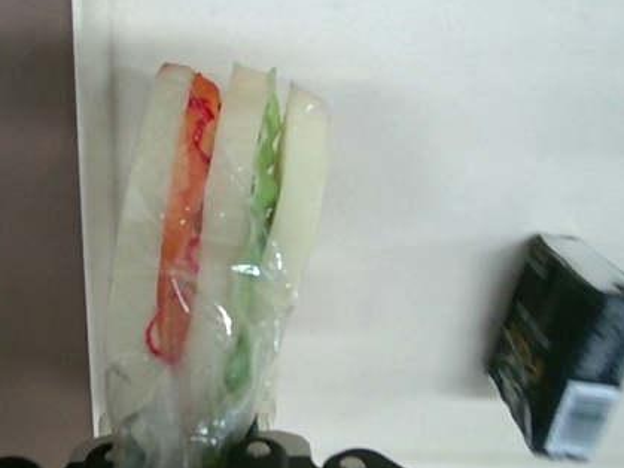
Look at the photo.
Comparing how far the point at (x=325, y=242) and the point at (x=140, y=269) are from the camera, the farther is the point at (x=325, y=242).
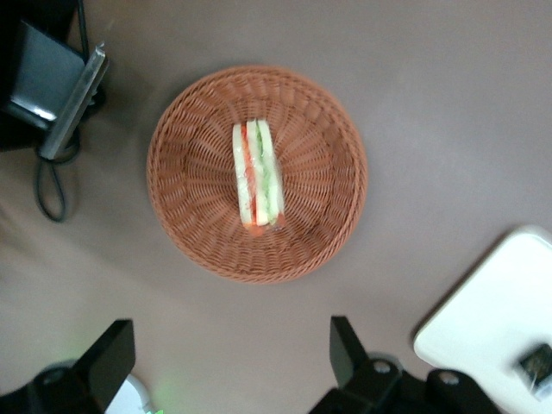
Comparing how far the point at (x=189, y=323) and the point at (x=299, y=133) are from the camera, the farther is the point at (x=189, y=323).
